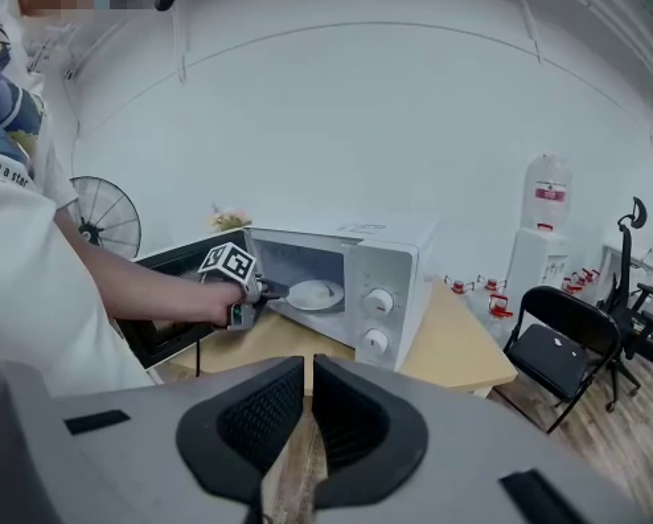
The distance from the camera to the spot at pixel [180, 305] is 27.4 cm.
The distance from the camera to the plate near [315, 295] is 52.2 cm.
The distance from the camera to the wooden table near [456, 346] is 39.8 cm.
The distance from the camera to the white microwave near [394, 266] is 25.9 cm.
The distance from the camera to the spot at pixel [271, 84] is 89.6 cm.
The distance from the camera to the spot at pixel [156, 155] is 107.7 cm.
